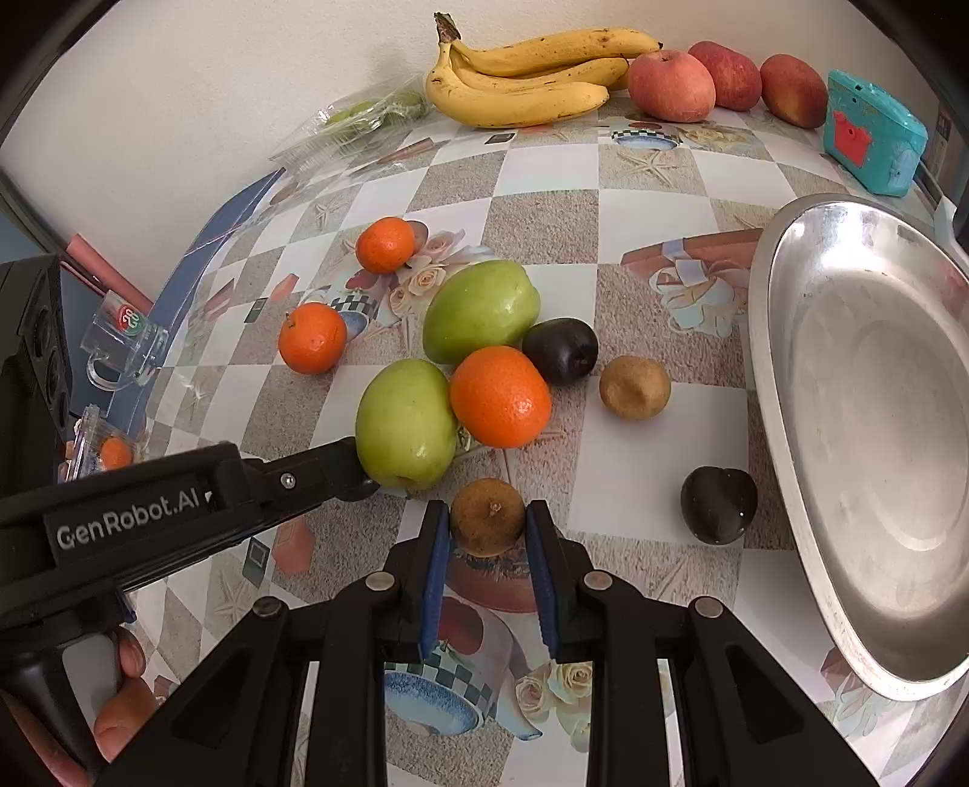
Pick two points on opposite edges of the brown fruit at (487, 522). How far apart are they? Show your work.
True size ~ 2.6 cm
Endpoints: (487, 478), (487, 557)
Size in pixels = 557 - 478 = 79 px
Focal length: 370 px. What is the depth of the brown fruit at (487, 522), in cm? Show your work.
Distance from the camera = focal length * true size / size in pixels = 370 * 2.6 / 79 = 12.2 cm
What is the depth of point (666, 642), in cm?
6.1
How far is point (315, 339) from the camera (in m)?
0.174
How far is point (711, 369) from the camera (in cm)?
12.9
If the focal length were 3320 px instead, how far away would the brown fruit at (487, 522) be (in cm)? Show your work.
Distance from the camera = focal length * true size / size in pixels = 3320 * 2.6 / 79 = 109.3 cm
